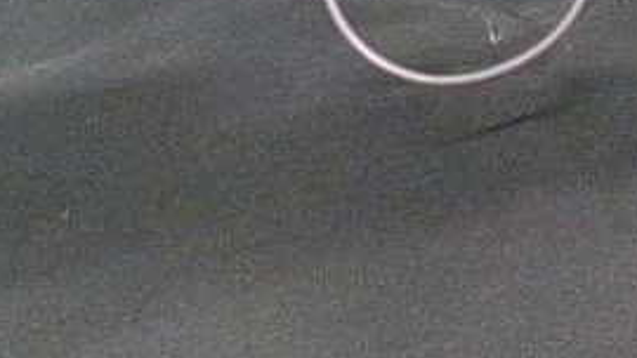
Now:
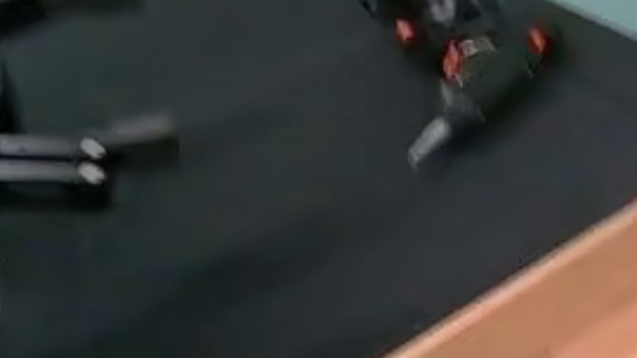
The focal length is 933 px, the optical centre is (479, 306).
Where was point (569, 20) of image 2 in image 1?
out of view
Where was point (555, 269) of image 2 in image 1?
out of view
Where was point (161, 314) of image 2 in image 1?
out of view
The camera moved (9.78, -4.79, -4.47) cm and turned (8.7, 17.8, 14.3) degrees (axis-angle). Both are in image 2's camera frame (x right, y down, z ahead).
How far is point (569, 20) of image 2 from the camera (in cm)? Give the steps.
Same point in image 1: out of view, so can't triangulate
Depth by eye: about 51.7 cm
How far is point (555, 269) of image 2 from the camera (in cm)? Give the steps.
Same point in image 1: out of view, so can't triangulate
Depth by eye: about 32.1 cm
